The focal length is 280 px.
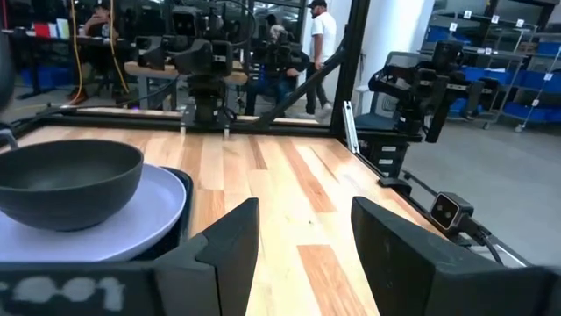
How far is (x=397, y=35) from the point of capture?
2.845 m

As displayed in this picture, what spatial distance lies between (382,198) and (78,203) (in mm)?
438

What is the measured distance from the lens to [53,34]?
355.6 centimetres

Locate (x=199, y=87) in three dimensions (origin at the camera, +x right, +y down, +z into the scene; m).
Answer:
(-0.195, -0.172, 0.664)

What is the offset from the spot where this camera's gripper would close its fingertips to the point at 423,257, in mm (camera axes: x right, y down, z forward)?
(21, 2, -48)

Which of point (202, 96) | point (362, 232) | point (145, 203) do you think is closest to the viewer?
point (362, 232)

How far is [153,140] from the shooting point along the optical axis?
0.628 metres

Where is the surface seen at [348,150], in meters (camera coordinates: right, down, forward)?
(0.167, -0.026, 0.722)

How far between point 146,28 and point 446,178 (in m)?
3.931

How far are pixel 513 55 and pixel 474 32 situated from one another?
70.1cm

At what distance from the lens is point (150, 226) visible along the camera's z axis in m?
0.343

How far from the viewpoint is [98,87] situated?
3802mm

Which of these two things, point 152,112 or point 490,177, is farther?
point 490,177

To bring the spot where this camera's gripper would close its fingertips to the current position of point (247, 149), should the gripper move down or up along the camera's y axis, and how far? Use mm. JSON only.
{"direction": "up", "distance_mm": 44}

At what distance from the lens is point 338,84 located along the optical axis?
74.0cm

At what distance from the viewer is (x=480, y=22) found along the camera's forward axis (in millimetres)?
3797

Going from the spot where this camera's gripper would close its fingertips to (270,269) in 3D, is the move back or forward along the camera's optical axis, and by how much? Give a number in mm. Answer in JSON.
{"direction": "forward", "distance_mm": 205}

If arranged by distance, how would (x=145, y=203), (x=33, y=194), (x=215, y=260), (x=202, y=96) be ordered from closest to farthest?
(x=215, y=260), (x=33, y=194), (x=145, y=203), (x=202, y=96)

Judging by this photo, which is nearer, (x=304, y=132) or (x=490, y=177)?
(x=304, y=132)

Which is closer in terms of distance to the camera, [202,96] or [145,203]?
[145,203]

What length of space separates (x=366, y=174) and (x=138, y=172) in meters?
0.432

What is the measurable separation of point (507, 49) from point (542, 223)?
10.100ft

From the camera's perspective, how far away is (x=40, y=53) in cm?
369.3

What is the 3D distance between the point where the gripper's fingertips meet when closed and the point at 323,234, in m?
0.291

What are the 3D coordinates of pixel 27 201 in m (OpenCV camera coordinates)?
(-0.229, 0.036, 0.252)

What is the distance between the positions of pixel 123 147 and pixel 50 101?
4.102 metres

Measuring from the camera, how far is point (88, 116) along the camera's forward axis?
698 millimetres
